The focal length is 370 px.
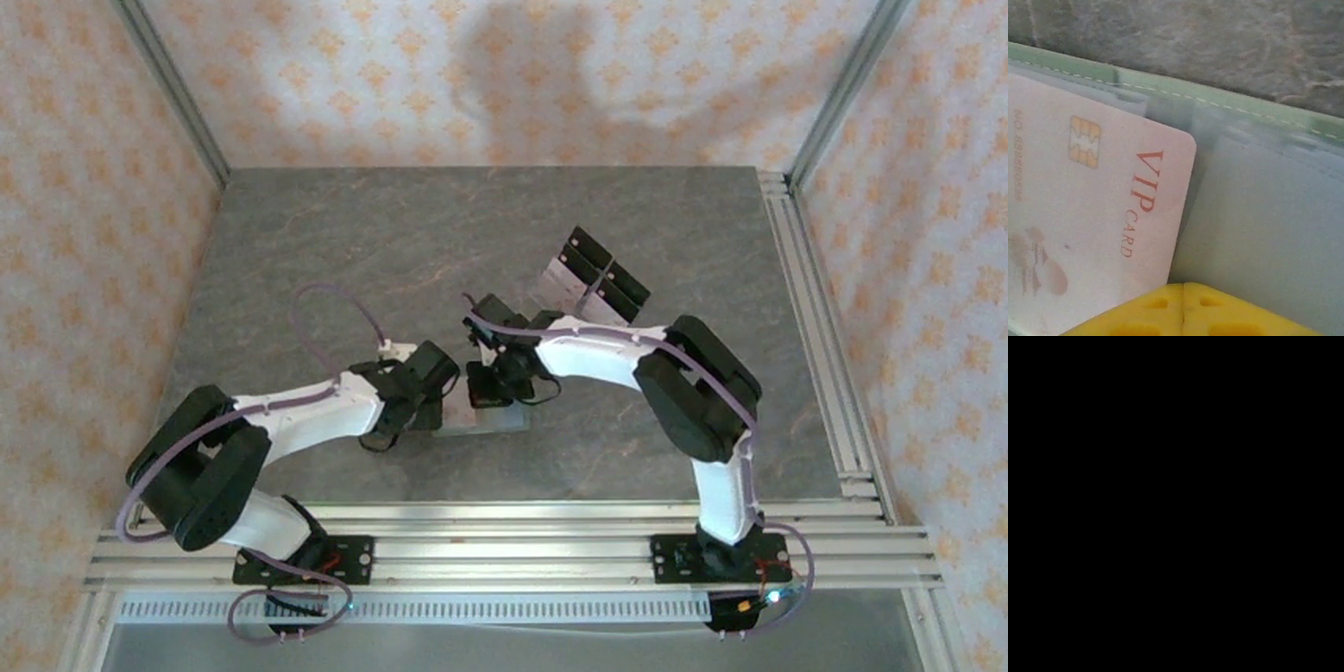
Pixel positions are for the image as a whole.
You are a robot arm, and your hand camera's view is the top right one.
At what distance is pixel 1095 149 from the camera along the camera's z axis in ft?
0.309

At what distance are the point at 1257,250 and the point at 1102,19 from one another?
66 mm

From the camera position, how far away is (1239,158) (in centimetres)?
8.1

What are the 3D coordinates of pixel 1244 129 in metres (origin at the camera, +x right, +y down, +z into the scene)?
(0.015, -0.008, 0.078)

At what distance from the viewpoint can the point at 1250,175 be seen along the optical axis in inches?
3.20

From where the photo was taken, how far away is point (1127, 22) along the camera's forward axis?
0.082 metres

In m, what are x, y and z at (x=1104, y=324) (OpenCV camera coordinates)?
(-0.014, 0.030, 0.071)

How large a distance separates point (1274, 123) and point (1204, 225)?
1.23 inches

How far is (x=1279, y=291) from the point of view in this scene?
8.8 centimetres

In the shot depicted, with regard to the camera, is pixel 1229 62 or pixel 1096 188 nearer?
pixel 1229 62

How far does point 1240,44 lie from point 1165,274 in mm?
63

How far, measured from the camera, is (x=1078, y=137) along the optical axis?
95mm

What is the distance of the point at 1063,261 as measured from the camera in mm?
113

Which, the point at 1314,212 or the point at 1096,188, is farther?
the point at 1096,188

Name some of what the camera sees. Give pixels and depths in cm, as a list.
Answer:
- card holder (1207, 105): 8.0 cm

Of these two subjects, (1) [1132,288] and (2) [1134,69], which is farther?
(1) [1132,288]

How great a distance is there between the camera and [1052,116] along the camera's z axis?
0.316 feet

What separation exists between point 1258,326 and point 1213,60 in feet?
0.178
